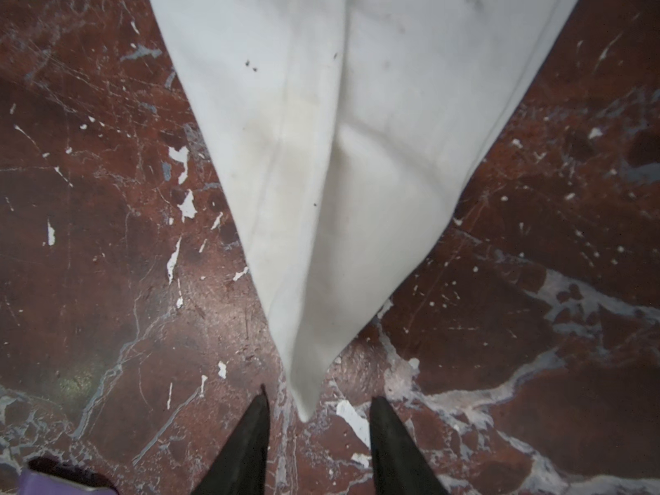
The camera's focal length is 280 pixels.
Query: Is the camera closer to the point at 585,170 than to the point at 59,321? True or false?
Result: True
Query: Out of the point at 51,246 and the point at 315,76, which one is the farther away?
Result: The point at 51,246
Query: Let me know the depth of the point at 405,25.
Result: 0.118m
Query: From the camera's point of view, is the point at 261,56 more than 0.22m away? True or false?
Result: False
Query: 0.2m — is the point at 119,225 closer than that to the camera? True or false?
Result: True
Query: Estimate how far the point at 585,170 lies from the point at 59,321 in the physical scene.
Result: 0.272m
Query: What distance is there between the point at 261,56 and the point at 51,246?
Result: 0.149m
